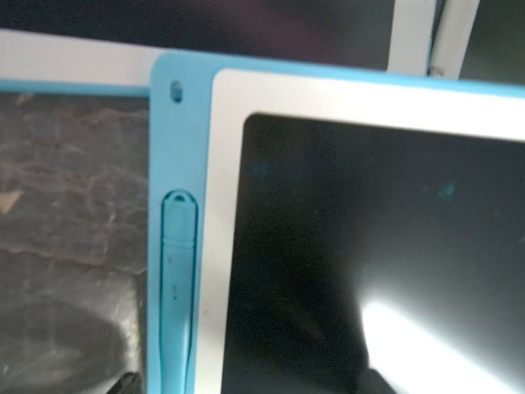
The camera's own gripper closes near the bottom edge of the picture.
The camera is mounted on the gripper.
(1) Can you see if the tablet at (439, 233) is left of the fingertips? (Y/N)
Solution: N
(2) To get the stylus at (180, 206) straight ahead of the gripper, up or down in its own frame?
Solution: up
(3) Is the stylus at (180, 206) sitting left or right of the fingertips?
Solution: left
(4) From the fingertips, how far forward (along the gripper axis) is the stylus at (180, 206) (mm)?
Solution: 14mm
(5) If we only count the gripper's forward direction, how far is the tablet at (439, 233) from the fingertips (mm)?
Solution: 12mm
